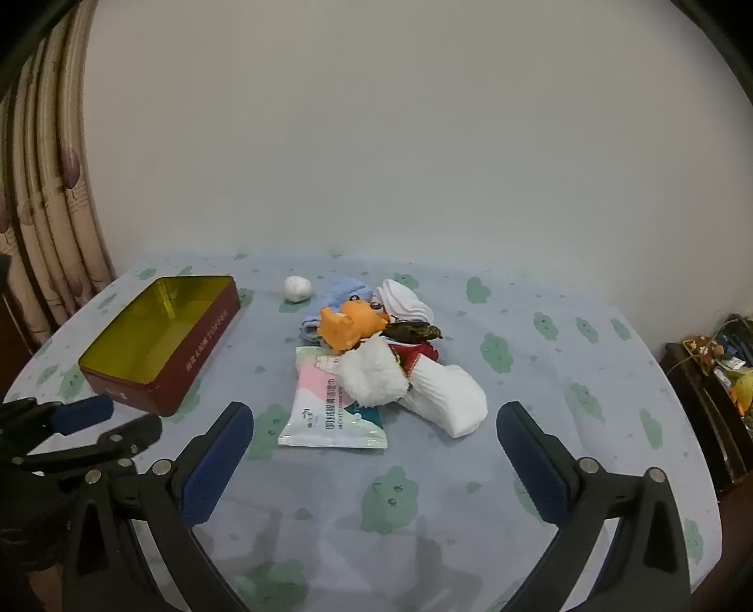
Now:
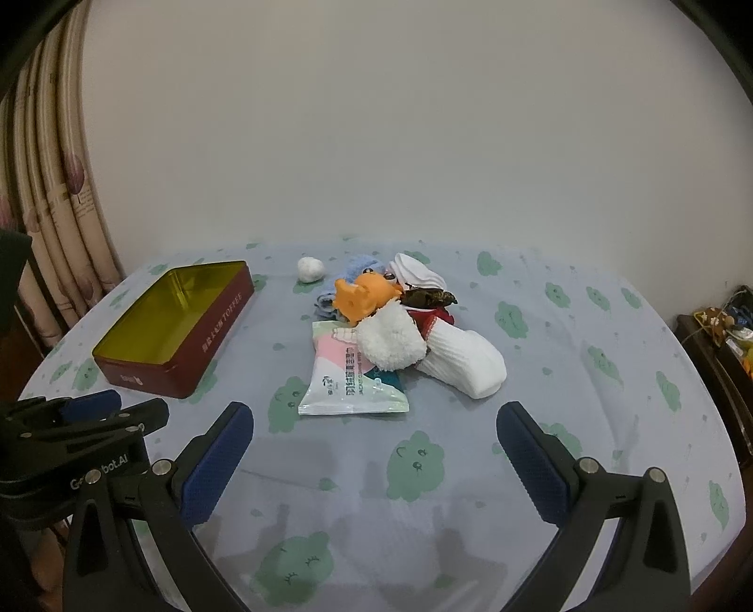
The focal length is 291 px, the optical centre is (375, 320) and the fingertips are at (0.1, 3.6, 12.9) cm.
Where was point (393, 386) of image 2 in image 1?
[372, 422]
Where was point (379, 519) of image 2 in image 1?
[353, 548]
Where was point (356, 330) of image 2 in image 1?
[339, 363]
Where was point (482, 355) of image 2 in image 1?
[463, 393]
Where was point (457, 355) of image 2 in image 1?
[437, 394]
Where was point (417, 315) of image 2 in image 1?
[400, 350]
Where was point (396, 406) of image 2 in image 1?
[374, 443]
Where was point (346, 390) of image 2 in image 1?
[325, 423]
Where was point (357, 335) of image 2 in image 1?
[339, 369]
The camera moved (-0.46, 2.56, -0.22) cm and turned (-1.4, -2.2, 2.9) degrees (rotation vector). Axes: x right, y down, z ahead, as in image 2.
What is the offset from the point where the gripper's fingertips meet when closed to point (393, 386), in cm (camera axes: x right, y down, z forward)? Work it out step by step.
Match in image 1: (372, 422)
Lens distortion: too large to triangulate
Depth ~ 25.1 cm
Right of the camera = (x - centre x) * depth / focal length = (393 - 375) * 25.1 / 291 = 1.6 cm
Down from the camera = (y - centre y) * depth / focal length = (386 - 320) * 25.1 / 291 = 5.7 cm
Offset = (right, down, depth) - fingertips = (1.6, 5.7, 25.1) - (0.1, 3.6, 12.9) = (1.5, 2.1, 12.2) cm
Between the fingers? no
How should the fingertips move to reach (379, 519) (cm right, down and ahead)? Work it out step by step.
Match in image 1: (353, 548)
Lens distortion: too large to triangulate
Depth ~ 17.4 cm
Right of the camera ~ 0.3 cm
Down from the camera ~ 14.2 cm
Offset = (right, down, depth) - fingertips = (0.3, 14.2, 17.4) - (0.1, 3.6, 12.9) = (0.2, 10.6, 4.5) cm
Between the fingers? no
